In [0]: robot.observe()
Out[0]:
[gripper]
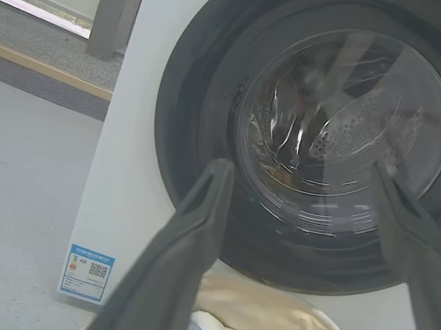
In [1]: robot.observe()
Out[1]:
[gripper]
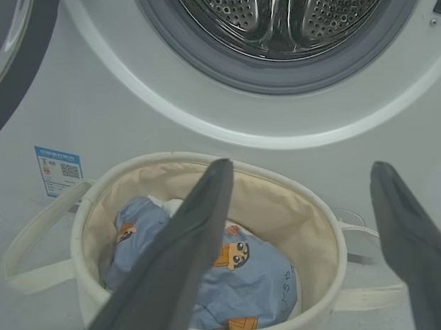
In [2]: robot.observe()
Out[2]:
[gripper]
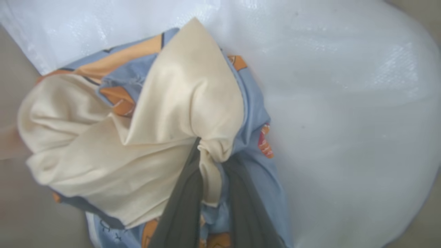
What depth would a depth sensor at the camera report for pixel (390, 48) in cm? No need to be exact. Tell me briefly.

Pixel (390, 48) sits 16 cm from the camera.

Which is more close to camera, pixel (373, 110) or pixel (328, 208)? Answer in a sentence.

In this photo, of pixel (373, 110) and pixel (328, 208), the one closer to the camera is pixel (373, 110).

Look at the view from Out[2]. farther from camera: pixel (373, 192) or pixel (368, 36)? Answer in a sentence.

Comparing how far pixel (373, 192) and pixel (368, 36) are from the camera, the farther is pixel (373, 192).

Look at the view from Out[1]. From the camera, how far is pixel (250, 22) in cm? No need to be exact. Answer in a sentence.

Seen from the camera, pixel (250, 22) lies at a depth of 44 cm.

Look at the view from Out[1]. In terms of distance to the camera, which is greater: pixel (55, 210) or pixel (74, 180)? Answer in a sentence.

Between pixel (74, 180) and pixel (55, 210), the one that lies farther from the camera is pixel (74, 180).

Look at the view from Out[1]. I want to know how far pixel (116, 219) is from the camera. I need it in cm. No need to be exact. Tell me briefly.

The picture puts pixel (116, 219) at a depth of 48 cm.

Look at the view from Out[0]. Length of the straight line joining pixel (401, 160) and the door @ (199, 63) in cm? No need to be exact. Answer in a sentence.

The 3D distance between pixel (401, 160) and the door @ (199, 63) comes to 31 cm.

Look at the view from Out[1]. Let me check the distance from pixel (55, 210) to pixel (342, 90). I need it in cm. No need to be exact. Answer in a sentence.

Measured point to point, pixel (55, 210) and pixel (342, 90) are 38 cm apart.

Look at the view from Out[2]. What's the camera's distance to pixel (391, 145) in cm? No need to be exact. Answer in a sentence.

Seen from the camera, pixel (391, 145) lies at a depth of 18 cm.

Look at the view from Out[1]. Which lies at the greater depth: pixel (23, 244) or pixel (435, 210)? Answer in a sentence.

Between pixel (23, 244) and pixel (435, 210), the object deeper in the scene is pixel (435, 210).

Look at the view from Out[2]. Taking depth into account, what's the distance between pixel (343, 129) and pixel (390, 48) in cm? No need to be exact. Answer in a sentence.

Pixel (390, 48) lies at a distance from pixel (343, 129) of about 9 cm.

